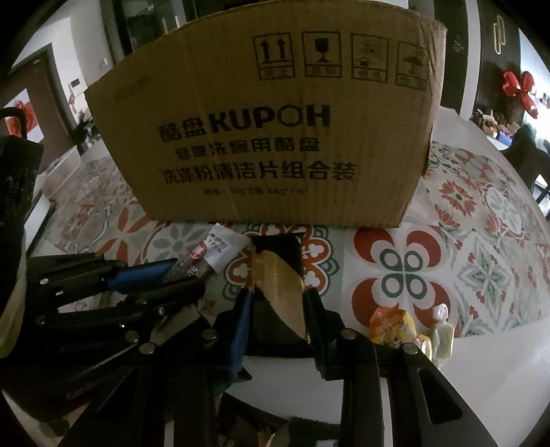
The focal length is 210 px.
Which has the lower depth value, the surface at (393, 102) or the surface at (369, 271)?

surface at (393, 102)

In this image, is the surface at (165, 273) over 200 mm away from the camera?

Nope.

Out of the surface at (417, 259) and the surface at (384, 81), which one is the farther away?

surface at (417, 259)

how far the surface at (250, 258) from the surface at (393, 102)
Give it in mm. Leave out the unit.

134

